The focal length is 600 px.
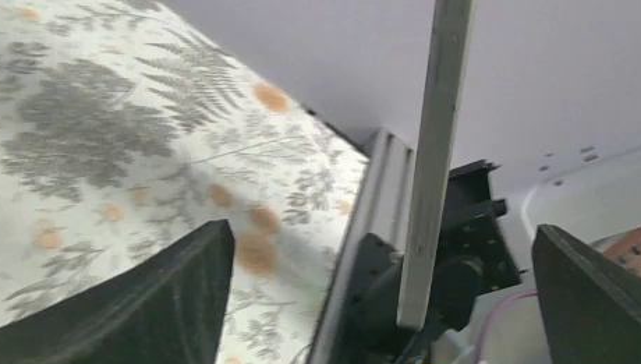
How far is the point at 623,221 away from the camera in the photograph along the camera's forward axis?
1.151 ft

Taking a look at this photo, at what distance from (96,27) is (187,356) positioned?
1.542 ft

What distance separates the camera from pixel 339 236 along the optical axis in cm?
53.3

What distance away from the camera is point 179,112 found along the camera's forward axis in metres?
0.519

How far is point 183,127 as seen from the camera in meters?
0.509

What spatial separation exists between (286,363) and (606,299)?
33.3 cm

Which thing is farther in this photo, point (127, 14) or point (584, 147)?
point (127, 14)

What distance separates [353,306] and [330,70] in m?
0.337

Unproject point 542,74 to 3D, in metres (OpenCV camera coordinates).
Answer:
(0.258, -0.125, 0.666)

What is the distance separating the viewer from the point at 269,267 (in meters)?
0.457

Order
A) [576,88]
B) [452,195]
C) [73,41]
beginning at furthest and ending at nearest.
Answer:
[576,88] > [73,41] > [452,195]

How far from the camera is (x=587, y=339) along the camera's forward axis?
4.10 inches

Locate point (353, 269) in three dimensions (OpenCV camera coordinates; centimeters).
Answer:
(2.9, 7.3, 50.3)

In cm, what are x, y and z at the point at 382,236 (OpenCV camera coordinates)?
(6.0, 5.1, 57.0)

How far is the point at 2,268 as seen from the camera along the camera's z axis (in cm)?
33.8

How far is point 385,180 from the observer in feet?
2.123

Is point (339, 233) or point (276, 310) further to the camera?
point (339, 233)

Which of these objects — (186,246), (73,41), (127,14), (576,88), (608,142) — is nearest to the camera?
(186,246)

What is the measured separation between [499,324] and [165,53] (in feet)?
1.343

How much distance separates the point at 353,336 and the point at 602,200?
202 mm

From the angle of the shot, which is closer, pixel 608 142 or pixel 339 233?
pixel 608 142

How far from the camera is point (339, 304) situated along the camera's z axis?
46.8 cm

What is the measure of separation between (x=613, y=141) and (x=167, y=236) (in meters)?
0.300
